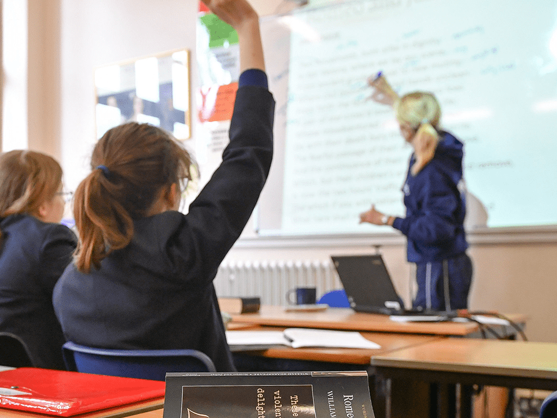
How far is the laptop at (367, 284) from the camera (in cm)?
259.6
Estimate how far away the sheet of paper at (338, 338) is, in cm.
162.7
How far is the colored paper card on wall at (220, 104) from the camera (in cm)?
486.3
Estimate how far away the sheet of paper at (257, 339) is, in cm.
177.5
